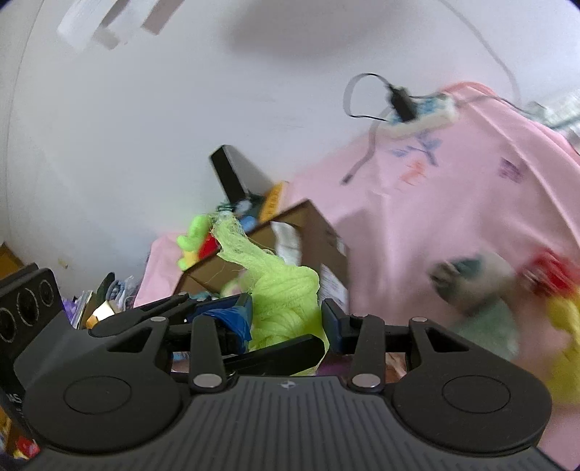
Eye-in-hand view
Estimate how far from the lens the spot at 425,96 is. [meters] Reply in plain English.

Relative to the camera, the spot at 425,96 sits at a depth of 0.510 meters.

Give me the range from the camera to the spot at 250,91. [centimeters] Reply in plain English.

The range from the camera to the spot at 250,91 is 59.6 centimeters.

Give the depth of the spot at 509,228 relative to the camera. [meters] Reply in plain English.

Looking through the camera, the spot at 509,228 is about 0.241 meters away.

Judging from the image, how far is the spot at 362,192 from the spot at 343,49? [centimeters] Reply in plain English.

distance from the spot at 362,192 to the spot at 343,49 is roughly 34.0 centimeters

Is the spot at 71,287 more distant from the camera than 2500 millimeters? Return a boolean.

False

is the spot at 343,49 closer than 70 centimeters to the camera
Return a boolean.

True

